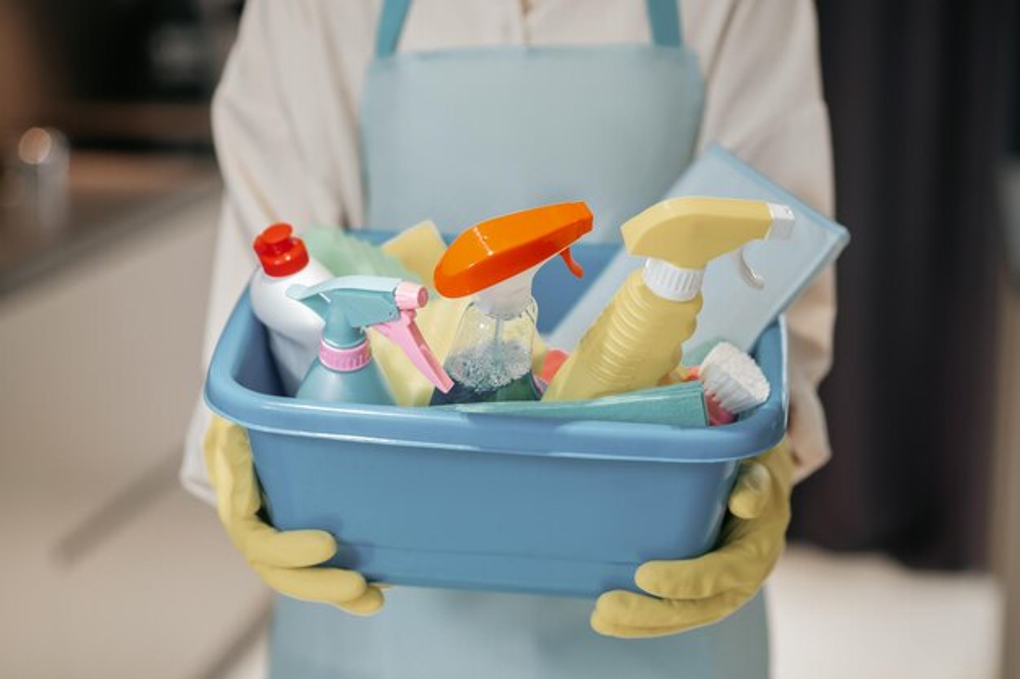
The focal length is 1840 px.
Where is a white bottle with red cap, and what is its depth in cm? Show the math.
Location: (282, 308)
Opposite edges: (277, 225), (297, 389)
Apparent size = sqrt((297 - 277)^2 + (389 - 225)^2) = 165 px
Real size ≈ 11.3 cm
Depth = focal length * real size / apparent size = 1840 * 11.3 / 165 = 126.0 cm
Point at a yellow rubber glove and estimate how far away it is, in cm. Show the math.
Location: (714, 569)
Opposite edges: (624, 637), (792, 476)
Apparent size = sqrt((792 - 624)^2 + (637 - 476)^2) = 233 px
Real size ≈ 16.7 cm
Depth = focal length * real size / apparent size = 1840 * 16.7 / 233 = 131.9 cm
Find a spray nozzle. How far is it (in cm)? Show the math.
Location: (701, 240)
Opposite edges: (628, 251), (794, 217)
Apparent size = sqrt((794 - 628)^2 + (251 - 217)^2) = 169 px
Real size ≈ 10.5 cm
Depth = focal length * real size / apparent size = 1840 * 10.5 / 169 = 114.3 cm
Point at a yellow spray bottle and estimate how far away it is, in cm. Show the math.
Location: (663, 292)
Opposite edges: (569, 399), (742, 201)
Apparent size = sqrt((742 - 569)^2 + (399 - 201)^2) = 263 px
Real size ≈ 16.5 cm
Depth = focal length * real size / apparent size = 1840 * 16.5 / 263 = 115.4 cm
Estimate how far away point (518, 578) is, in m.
1.269
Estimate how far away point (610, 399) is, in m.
1.154
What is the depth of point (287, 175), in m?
1.581
